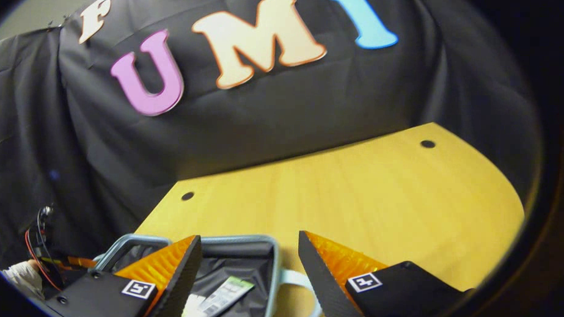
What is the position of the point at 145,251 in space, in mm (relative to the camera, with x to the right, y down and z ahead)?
(-313, 263, 331)

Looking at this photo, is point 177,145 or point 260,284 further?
point 177,145

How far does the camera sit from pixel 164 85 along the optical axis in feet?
1.664

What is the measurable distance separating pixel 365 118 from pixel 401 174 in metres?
0.264

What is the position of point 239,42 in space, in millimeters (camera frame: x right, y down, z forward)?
(-114, -406, 492)

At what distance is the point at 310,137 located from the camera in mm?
647

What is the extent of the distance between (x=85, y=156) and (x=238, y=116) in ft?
2.121

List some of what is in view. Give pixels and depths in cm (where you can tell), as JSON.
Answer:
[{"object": "suitcase", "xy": [271, 271]}, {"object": "yellow wooden table", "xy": [344, 192], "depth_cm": 46.8}, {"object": "white sleeve", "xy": [21, 275]}]

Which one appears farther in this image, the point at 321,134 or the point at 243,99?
the point at 321,134

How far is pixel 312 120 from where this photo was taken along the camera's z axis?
620 millimetres

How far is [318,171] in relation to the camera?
1.876 feet

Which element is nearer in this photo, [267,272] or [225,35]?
[267,272]

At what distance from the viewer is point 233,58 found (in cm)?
51.2

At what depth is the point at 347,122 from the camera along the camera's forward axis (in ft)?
2.064

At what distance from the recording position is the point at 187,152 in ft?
2.061

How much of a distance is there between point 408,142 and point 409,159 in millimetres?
113

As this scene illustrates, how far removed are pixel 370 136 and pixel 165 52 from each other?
76.6 centimetres

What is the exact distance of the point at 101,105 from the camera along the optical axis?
46.2 centimetres
